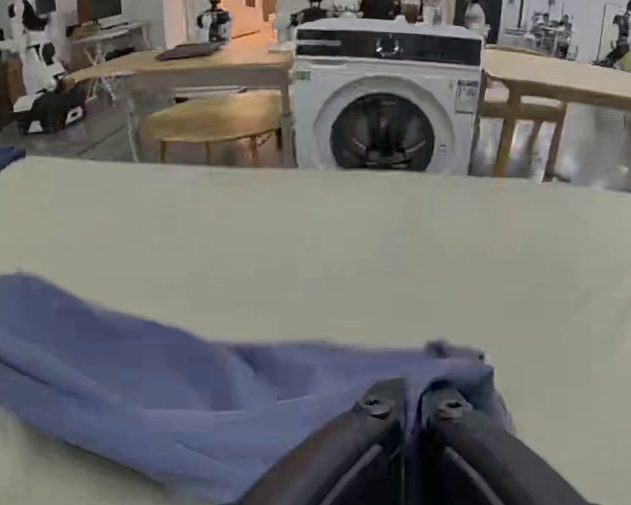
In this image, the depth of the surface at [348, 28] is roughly 105.5 cm.
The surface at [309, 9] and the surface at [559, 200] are 220.0 cm apart.
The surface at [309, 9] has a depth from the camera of 225.7 cm.
